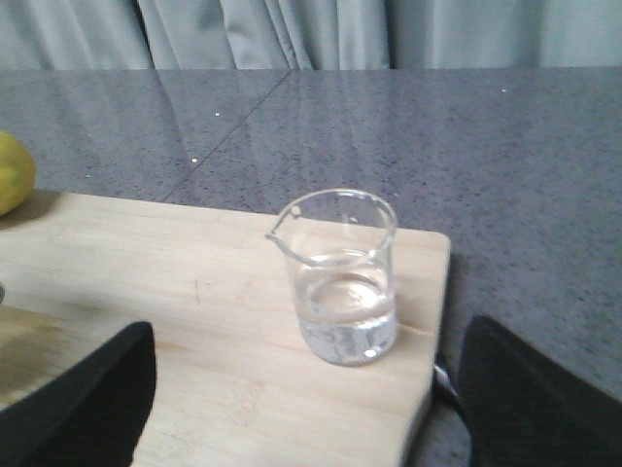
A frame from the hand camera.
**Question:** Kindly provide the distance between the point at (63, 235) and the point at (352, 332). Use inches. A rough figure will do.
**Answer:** 9 in

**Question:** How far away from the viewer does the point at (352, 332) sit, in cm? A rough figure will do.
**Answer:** 19 cm

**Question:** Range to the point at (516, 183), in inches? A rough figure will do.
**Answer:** 13 in

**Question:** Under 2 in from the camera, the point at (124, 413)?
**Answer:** No

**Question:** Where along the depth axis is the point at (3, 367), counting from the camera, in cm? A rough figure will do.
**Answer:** 22 cm

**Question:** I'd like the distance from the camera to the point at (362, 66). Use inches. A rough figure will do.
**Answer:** 22 in

